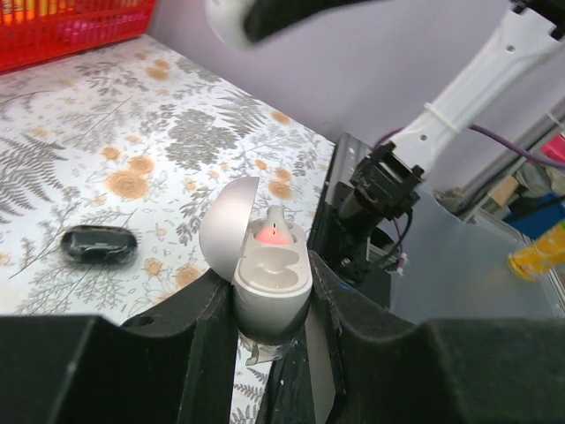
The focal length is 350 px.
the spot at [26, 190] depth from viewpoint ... 35.3 cm
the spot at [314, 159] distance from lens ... 64.0 cm
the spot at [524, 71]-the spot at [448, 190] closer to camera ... The spot at [524, 71]
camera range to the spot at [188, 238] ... 40.1 cm
